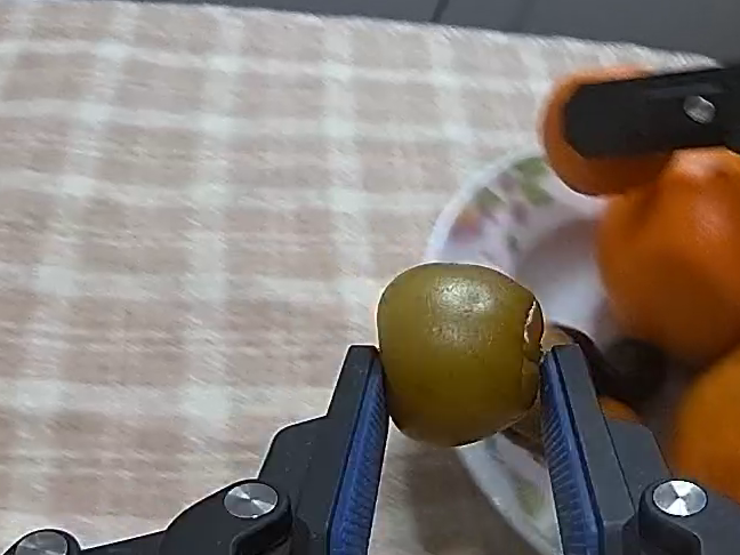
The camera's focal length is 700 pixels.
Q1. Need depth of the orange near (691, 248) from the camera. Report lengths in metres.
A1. approx. 0.195 m

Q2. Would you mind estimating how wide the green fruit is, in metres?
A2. approx. 0.027 m

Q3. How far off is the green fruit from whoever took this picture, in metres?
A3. approx. 0.112 m

